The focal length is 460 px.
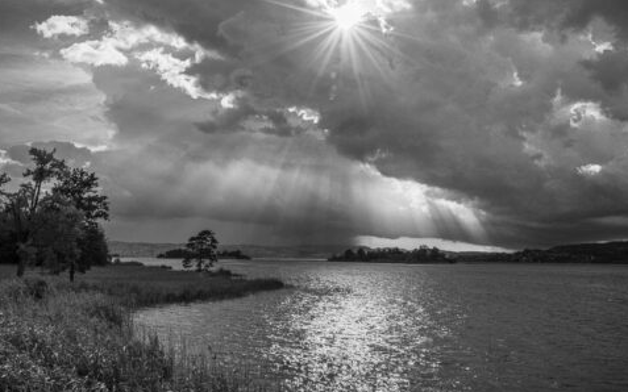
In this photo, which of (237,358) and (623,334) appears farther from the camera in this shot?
(623,334)

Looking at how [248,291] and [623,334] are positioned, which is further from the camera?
[248,291]

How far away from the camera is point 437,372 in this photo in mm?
26934

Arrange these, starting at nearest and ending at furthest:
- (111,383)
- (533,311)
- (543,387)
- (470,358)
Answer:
(111,383) → (543,387) → (470,358) → (533,311)

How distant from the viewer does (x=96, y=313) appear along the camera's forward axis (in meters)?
35.6

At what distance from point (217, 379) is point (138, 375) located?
2.92m

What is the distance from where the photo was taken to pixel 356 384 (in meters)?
23.8

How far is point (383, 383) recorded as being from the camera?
956 inches

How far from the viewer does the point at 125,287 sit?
5876 centimetres

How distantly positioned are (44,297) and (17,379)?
29.2 meters

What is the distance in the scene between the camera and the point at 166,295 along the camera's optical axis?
193 feet

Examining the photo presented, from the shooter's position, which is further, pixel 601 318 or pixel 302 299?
pixel 302 299

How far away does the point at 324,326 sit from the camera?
44.9m

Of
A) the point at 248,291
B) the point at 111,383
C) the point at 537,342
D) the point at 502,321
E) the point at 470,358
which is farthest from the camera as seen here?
the point at 248,291

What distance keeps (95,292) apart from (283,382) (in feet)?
106

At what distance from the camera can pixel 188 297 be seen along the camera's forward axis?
61.2m

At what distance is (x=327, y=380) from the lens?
24.3 m

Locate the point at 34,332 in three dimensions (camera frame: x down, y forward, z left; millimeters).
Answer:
(4847, 16482, 9903)

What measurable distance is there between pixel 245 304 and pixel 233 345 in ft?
94.4

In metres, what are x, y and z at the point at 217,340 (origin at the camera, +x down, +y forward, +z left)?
(10.59, 34.05, 7.03)

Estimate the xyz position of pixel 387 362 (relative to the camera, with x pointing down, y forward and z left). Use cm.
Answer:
(1061, 2957, -470)

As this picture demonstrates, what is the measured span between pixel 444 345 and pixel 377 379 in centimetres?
1316

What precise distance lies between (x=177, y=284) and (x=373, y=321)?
1276 inches
